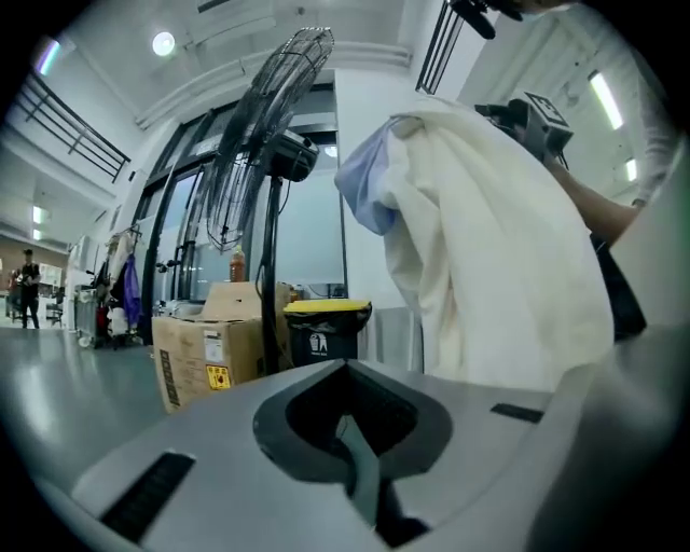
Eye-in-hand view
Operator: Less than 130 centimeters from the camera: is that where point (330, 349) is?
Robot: yes
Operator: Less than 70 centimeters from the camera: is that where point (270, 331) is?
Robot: yes
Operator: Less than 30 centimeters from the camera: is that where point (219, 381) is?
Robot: no
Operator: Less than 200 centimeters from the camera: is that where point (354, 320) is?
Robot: yes
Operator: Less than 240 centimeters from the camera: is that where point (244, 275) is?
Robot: yes
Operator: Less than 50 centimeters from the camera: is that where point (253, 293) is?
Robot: no
